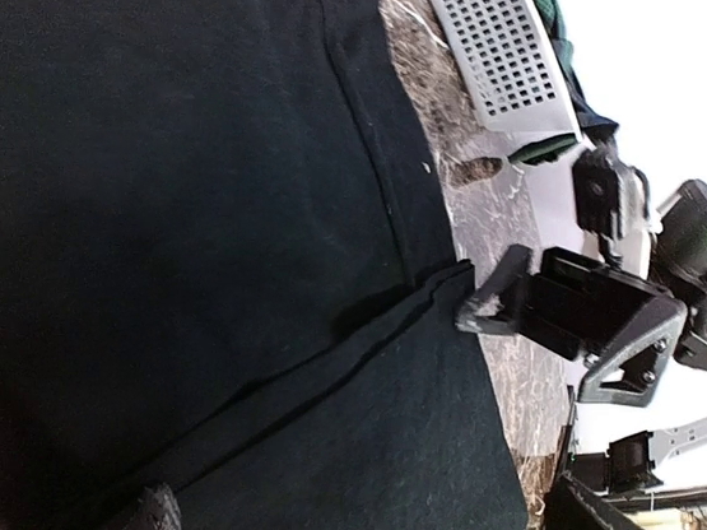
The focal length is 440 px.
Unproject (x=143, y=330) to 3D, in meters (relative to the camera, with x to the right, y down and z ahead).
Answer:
(-0.054, 0.016, 0.102)

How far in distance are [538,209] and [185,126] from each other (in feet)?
2.121

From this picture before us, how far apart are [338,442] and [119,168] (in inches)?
4.67

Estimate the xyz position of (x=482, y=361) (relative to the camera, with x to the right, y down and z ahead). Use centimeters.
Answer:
(8.5, 6.3, 27.6)

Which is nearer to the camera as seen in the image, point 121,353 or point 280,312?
point 121,353

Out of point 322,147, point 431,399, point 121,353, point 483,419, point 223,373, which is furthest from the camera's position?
point 483,419

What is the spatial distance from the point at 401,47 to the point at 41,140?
11.58 inches

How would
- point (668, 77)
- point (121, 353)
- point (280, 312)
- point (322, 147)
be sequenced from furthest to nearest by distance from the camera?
point (668, 77), point (322, 147), point (280, 312), point (121, 353)

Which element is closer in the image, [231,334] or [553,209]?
[231,334]

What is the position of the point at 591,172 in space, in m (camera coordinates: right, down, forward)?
(0.136, -0.054, 0.222)

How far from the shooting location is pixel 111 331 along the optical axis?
3.71 inches

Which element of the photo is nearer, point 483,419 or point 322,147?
point 322,147

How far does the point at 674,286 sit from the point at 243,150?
1.049ft

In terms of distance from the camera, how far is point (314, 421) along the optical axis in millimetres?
146

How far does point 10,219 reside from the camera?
0.076m

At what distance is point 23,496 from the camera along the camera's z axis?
67 mm

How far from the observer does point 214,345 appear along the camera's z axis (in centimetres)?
12.0

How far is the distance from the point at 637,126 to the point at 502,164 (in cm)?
31.5

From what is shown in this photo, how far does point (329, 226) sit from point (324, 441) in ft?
0.271

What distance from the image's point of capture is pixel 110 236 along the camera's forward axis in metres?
0.098

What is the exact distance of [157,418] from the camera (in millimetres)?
99

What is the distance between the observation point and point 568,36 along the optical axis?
24.54 inches

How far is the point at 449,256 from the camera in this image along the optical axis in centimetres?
26.9
